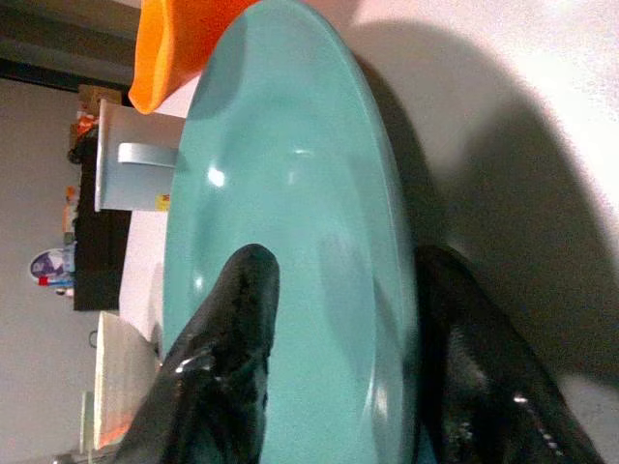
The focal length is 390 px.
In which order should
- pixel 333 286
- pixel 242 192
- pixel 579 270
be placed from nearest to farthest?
pixel 579 270 < pixel 333 286 < pixel 242 192

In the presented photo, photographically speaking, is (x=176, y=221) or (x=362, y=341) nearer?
(x=362, y=341)

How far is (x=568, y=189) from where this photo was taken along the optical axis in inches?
2.94

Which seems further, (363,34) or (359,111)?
(363,34)

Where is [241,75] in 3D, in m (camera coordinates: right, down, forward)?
(-0.029, -0.066, 0.168)

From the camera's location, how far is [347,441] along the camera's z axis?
0.380 ft

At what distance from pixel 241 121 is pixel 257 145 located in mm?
16

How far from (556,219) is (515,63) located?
0.035 m

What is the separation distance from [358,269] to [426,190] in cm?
3.1

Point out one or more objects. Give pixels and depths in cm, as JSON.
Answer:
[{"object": "plate", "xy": [290, 194], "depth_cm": 15.7}]

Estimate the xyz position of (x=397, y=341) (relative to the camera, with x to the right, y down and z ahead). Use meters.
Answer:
(0.016, 0.021, 0.072)

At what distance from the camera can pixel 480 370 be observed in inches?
2.44

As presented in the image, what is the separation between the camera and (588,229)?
0.072m

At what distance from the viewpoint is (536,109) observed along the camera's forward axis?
0.263 ft

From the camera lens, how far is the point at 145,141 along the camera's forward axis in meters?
0.265

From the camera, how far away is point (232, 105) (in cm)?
18.4

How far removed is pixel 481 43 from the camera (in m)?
0.091

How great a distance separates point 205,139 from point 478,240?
0.166 m
